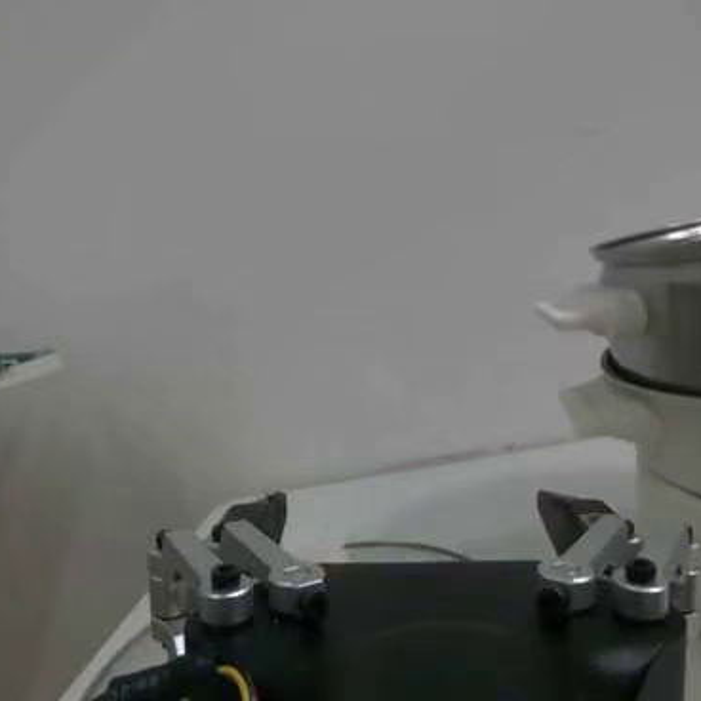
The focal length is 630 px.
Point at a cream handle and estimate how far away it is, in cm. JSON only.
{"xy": [600, 309], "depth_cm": 33.0}
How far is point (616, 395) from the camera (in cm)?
34.6
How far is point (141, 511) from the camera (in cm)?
76.9
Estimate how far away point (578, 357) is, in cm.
69.1
